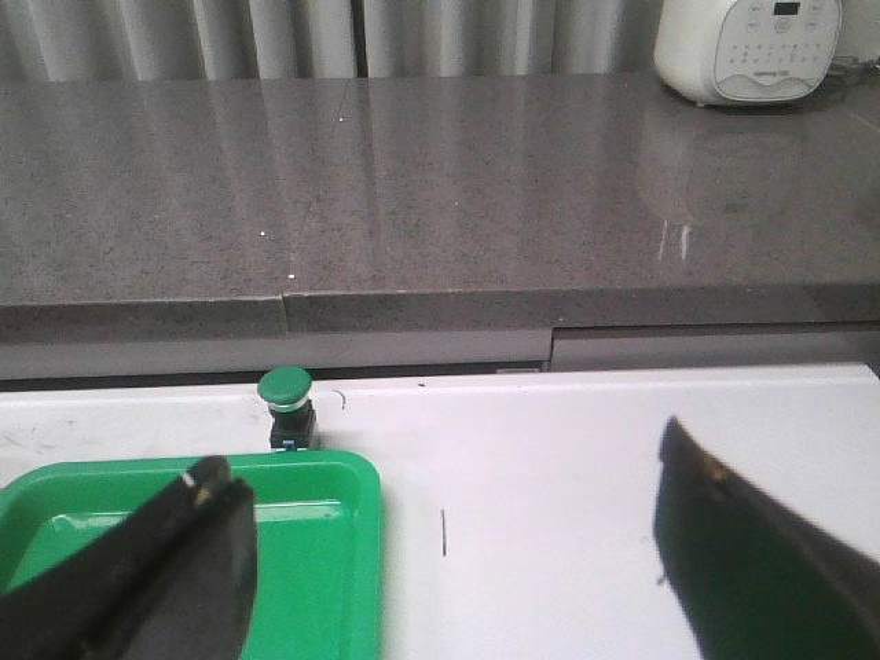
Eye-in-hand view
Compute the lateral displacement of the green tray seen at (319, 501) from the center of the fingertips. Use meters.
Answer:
0.089m to the left.
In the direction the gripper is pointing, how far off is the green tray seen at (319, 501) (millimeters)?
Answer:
313mm.
